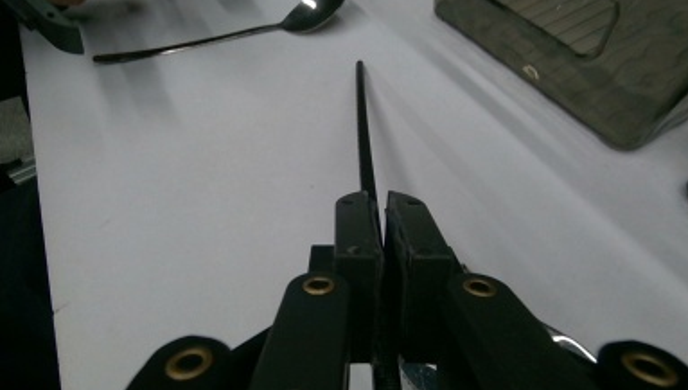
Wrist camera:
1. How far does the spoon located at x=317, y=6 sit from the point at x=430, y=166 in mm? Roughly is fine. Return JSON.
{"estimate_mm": 138}
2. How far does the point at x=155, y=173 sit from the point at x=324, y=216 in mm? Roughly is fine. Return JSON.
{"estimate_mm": 100}
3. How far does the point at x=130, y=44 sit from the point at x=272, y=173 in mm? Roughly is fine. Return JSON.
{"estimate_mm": 176}
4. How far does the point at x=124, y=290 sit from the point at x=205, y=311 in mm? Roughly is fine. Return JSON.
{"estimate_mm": 43}
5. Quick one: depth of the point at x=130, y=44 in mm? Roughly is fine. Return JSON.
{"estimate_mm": 282}
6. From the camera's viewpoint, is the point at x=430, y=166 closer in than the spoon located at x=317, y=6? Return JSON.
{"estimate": true}
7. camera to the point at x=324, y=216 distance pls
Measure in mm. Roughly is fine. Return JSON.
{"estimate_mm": 183}
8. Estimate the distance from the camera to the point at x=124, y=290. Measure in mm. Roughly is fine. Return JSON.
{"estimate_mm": 175}
